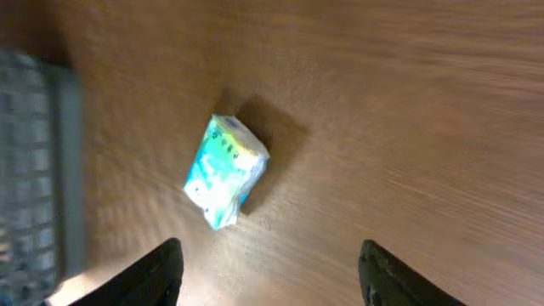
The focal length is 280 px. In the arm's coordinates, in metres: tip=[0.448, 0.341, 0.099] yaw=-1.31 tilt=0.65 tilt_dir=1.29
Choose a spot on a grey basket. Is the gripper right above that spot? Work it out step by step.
Grey basket: at (40, 195)
Spot straight below the gripper: (357, 190)
Offset right in the image ≈ -0.389 m
Offset up in the image ≈ -0.050 m
Image right, in the arm's axes = (cos(yaw), sin(yaw)) = (cos(-1.31), sin(-1.31)) = (0.258, -0.966)
Image up, in the arm's axes = (-sin(yaw), cos(yaw)) = (0.966, 0.258)
Move = offset right × image right + offset up × image up = -0.389 × (0.258, -0.966) + (-0.050) × (0.966, 0.258) = (-0.149, 0.363) m
Target = tip + move = (0.448, 0.341) + (-0.149, 0.363) = (0.299, 0.704) m
Distance to move = √((-0.149)² + 0.363²) = 0.392 m
Lined up (within 0.02 m)? 0.392 ≥ 0.02, so no
